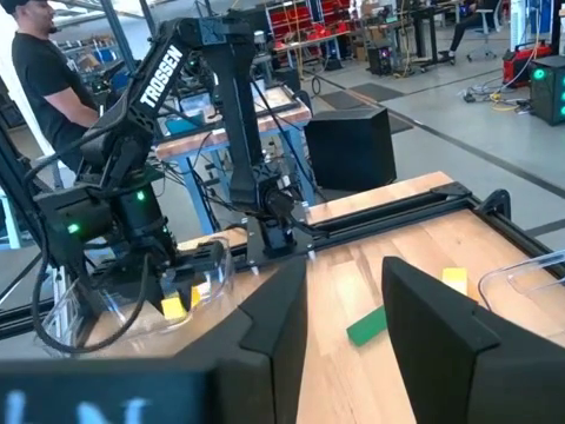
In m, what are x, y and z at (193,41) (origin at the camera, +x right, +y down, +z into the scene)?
(-0.120, -0.232, 0.524)

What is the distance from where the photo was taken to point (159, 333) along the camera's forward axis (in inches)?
23.57

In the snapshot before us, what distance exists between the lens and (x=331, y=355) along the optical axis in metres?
0.476

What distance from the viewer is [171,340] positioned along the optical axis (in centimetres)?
58.0

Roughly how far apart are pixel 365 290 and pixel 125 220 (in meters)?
0.347

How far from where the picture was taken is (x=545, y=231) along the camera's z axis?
1833 millimetres

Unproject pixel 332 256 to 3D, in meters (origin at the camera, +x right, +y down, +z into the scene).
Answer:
(0.090, 0.078, 0.671)

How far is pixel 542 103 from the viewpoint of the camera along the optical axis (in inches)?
121.40

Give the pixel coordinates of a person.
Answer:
[46,71]

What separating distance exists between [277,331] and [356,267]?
0.575 meters

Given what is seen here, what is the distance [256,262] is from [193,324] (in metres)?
0.151

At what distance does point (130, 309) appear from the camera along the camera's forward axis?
2.232 ft

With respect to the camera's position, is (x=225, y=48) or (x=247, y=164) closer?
(x=225, y=48)

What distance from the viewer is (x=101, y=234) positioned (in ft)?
1.571

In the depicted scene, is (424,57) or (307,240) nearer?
(307,240)

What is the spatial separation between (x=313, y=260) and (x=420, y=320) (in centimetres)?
60.0

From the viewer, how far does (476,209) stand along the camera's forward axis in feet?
2.138

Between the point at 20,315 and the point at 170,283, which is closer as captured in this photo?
the point at 170,283
